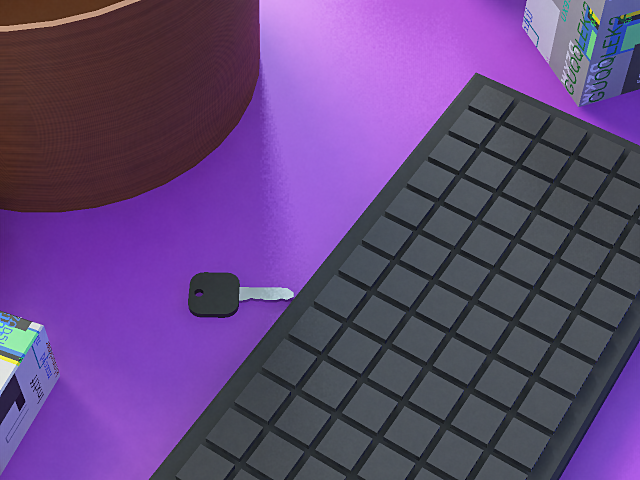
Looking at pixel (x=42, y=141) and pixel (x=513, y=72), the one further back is pixel (x=513, y=72).
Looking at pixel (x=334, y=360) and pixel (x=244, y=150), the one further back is pixel (x=244, y=150).
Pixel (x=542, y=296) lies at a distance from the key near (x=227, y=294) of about 5 inches.
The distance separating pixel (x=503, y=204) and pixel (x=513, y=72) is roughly 4 inches.
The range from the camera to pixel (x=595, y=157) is 22 inches.
